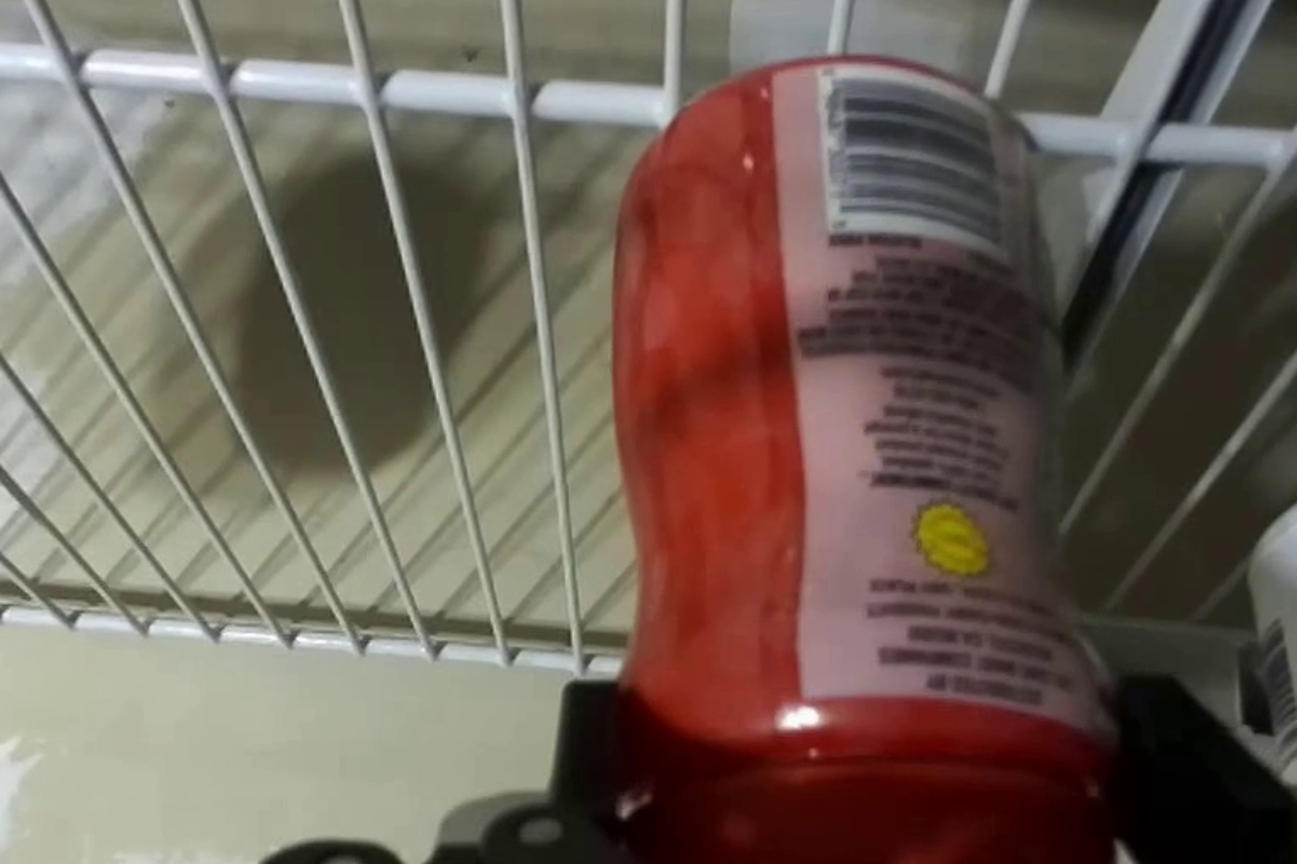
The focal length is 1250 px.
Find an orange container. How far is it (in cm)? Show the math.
Pixel: (715, 426)
Edges: (630, 518), (1051, 512)
Size in pixels = √((1051 - 630)² + (518 - 512)²) = 421 px
Actual size ≈ 5.5 cm
Distance = focal length · actual size / size in pixels = 1250 · 5.5 / 421 = 16.3 cm
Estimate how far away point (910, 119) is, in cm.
17.3
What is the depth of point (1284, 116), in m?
0.196
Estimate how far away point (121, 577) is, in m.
0.395
